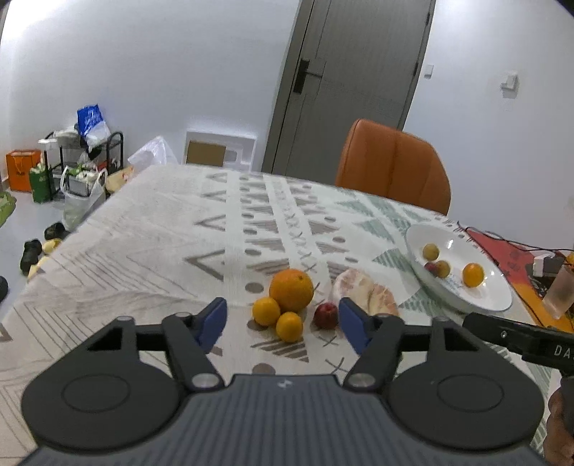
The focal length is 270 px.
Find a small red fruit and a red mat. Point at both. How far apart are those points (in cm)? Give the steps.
Small red fruit: pixel (325, 315), depth ≈ 22.9 cm
Red mat: pixel (509, 251), depth ≈ 56.7 cm
Difference across the image ≈ 61.8 cm
Depth difference = 56.7 - 22.9 = 33.8 cm
Total distance = √(difference across the image² + depth difference²) = √(61.8² + 33.8²) = 70.4 cm
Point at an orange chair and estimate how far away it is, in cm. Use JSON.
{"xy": [393, 169], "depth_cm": 82.3}
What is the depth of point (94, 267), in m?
0.217
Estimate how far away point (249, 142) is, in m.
1.596
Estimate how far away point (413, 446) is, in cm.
3.5
